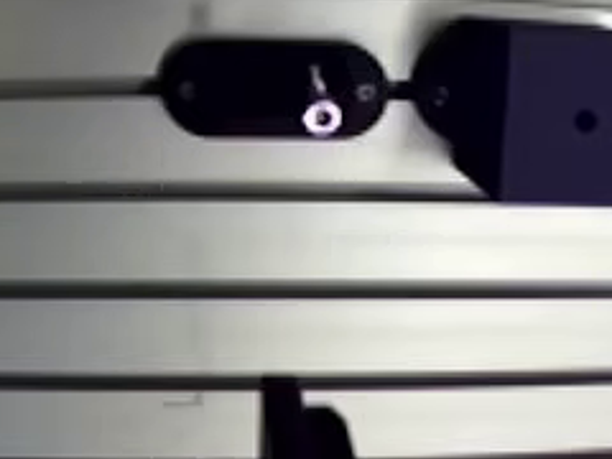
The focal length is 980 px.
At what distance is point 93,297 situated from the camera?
1.561 ft

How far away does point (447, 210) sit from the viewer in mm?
484

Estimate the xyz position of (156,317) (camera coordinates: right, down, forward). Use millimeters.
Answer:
(-74, 44, 481)

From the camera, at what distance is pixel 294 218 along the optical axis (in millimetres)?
476

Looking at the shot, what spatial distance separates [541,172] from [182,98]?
0.539ft

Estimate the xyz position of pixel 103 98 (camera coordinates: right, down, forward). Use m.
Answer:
(-0.094, -0.062, 0.449)

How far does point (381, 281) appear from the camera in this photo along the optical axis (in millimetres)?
492

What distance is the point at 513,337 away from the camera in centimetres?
50.7

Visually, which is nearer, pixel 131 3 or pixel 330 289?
pixel 131 3

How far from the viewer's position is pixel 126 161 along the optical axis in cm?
45.8

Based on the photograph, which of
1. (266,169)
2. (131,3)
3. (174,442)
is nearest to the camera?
(131,3)

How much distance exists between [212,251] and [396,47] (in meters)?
0.13

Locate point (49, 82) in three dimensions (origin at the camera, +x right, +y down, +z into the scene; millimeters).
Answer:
(-121, -71, 450)

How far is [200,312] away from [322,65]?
5.38 inches

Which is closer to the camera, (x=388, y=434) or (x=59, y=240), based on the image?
(x=59, y=240)

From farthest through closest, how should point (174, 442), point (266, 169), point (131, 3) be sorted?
point (174, 442) → point (266, 169) → point (131, 3)

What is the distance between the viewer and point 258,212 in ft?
1.55

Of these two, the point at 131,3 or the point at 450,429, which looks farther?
the point at 450,429

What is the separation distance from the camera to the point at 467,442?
520 millimetres

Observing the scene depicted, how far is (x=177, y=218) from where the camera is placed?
469 millimetres

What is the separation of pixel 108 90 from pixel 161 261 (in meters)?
0.09

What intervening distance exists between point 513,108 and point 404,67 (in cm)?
7.8

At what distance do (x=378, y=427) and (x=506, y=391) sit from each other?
0.07m
